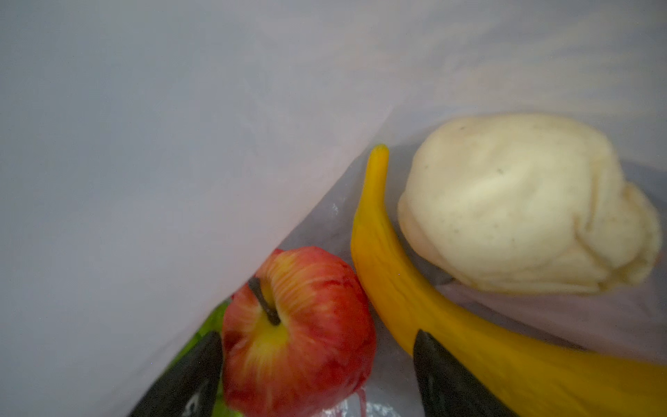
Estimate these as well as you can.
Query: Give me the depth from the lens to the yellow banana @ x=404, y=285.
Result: 0.113 metres
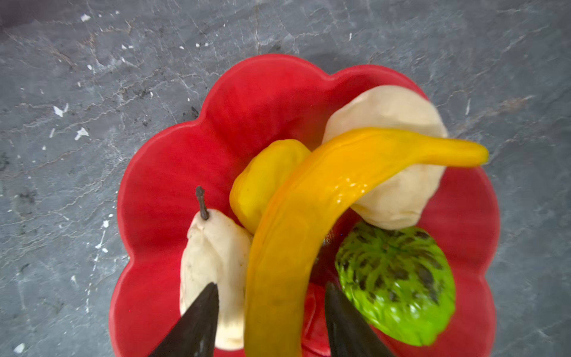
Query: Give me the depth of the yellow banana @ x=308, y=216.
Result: 0.082 metres
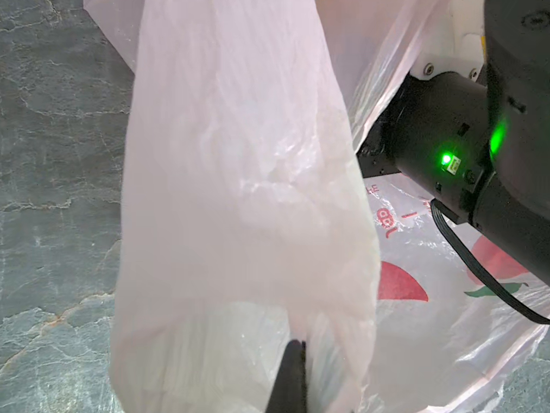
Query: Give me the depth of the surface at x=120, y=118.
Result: 0.258 metres
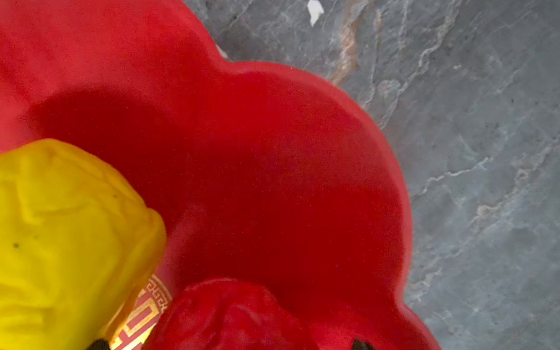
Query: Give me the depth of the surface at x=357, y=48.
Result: 0.151 metres
